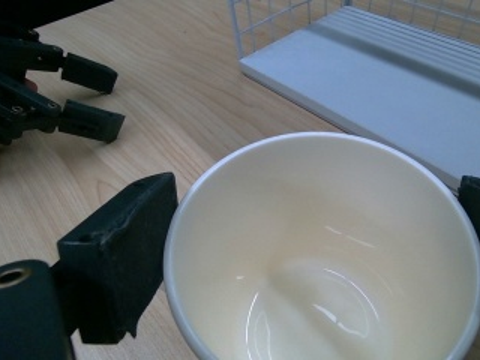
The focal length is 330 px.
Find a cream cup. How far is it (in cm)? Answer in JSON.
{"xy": [324, 248], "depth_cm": 12.8}
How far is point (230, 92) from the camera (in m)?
0.29
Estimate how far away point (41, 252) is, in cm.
19.6
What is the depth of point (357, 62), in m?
0.28
